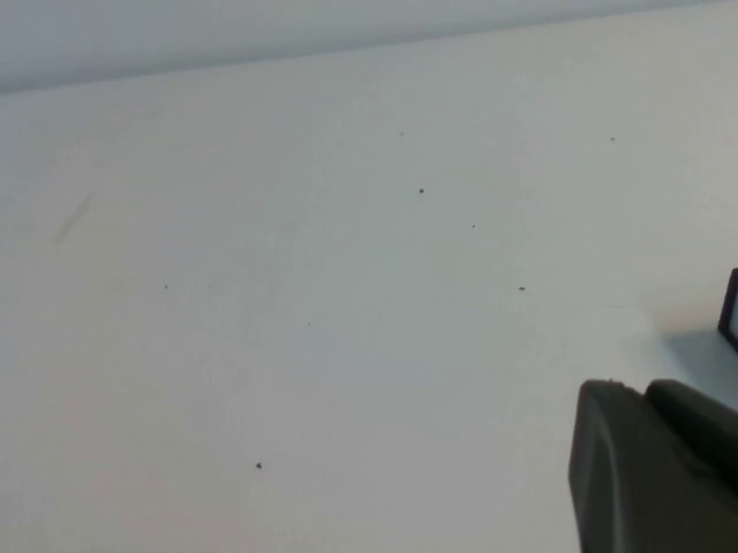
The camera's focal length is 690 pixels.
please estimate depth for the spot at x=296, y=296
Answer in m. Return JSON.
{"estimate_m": 0.451}
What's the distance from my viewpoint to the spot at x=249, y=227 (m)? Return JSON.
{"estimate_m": 0.533}
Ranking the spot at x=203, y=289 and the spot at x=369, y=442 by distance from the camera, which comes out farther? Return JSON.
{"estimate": "spot at x=203, y=289"}
